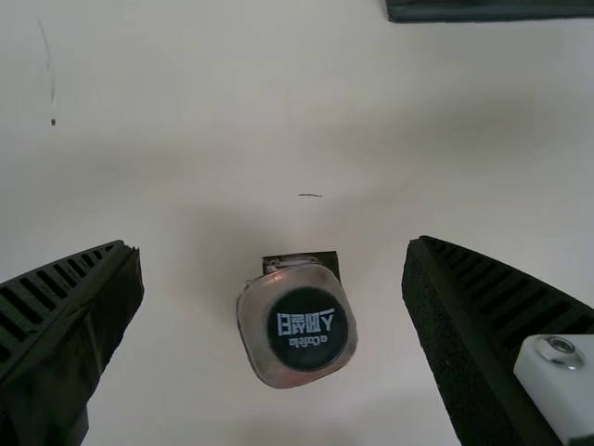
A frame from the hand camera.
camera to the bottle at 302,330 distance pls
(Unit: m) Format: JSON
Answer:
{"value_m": 0.163}
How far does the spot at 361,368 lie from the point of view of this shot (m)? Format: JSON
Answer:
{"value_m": 0.324}
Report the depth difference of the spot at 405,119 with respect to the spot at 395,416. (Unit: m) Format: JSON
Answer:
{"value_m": 0.069}
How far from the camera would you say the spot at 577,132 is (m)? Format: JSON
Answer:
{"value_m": 0.407}
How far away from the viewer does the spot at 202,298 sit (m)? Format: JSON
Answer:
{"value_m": 0.324}
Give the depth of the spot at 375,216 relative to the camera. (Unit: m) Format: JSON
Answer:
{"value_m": 0.359}
